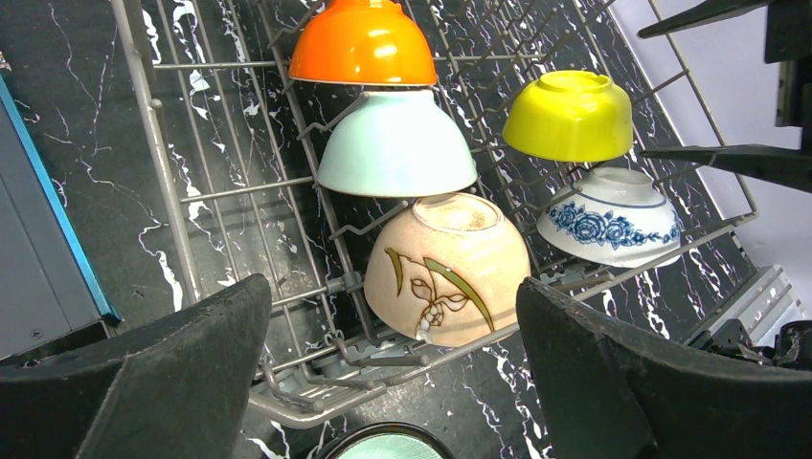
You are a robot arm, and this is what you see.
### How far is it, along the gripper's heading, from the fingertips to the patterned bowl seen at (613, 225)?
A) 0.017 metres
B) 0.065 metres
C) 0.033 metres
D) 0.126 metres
D)

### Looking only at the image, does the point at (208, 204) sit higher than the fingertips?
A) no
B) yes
B)

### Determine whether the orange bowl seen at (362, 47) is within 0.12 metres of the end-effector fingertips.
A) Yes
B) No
B)

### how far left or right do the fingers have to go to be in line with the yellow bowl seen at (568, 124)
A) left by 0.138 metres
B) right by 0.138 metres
B)

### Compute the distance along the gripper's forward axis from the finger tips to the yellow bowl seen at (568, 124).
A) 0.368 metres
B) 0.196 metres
B)

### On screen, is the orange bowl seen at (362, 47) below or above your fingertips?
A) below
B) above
B)

